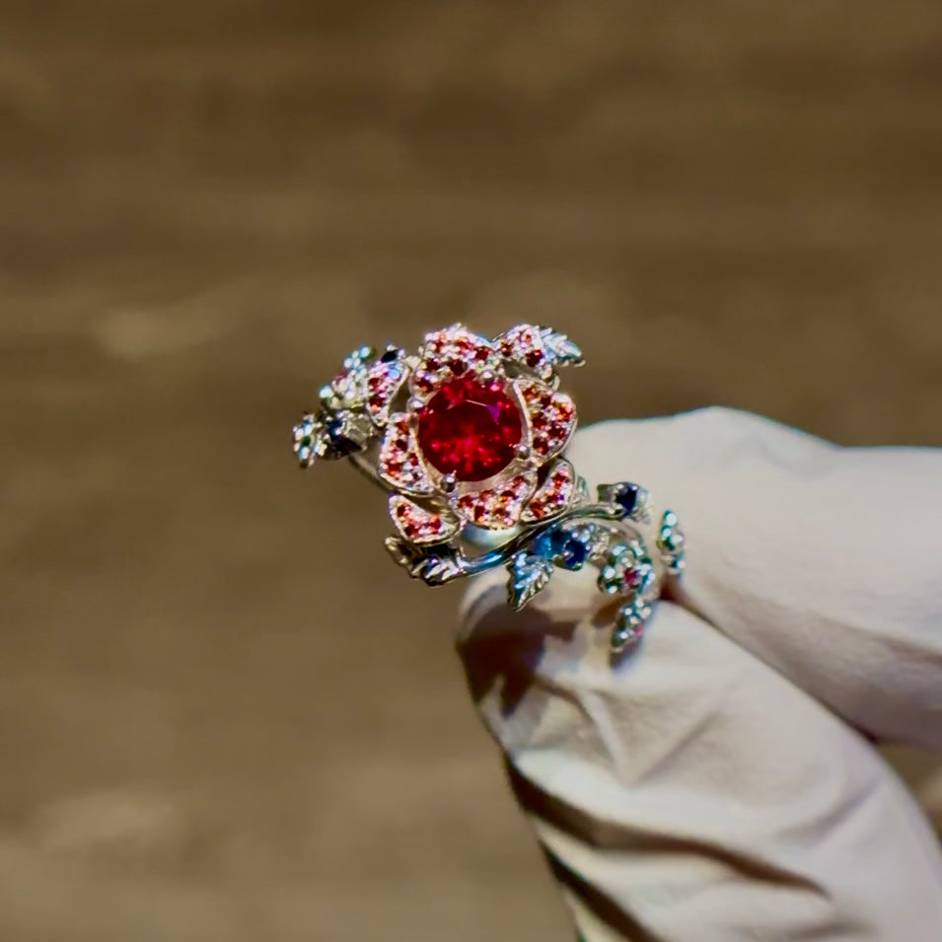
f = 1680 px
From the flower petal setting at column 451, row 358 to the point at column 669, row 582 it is 20mm.
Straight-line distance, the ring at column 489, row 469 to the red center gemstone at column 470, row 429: 3mm.
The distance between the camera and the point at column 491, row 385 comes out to 105mm.
